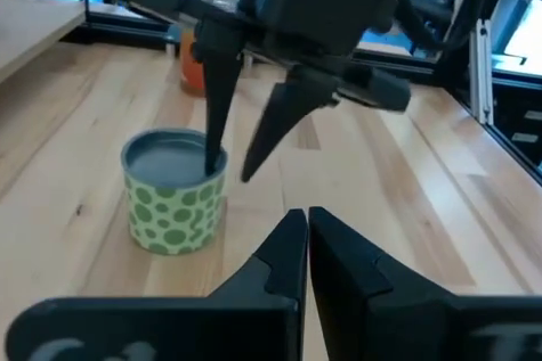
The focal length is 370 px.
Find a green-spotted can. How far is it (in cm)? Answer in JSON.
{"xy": [175, 191], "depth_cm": 20.9}
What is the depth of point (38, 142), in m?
0.31
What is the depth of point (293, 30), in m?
0.17
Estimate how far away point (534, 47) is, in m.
3.40
